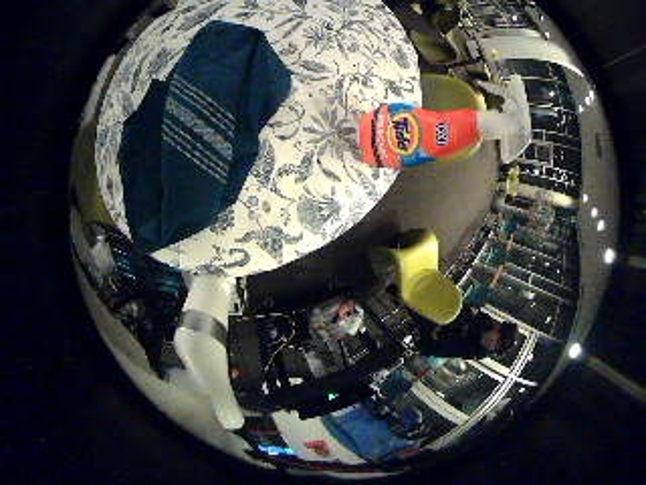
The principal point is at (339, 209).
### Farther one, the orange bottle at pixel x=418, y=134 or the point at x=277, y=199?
the point at x=277, y=199

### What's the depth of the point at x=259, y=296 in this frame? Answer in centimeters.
113.7cm

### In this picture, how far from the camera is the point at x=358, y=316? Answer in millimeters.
1145mm

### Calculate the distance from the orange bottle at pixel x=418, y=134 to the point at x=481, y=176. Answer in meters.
3.700m

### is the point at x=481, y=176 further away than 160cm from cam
yes

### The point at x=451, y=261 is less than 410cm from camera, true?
yes

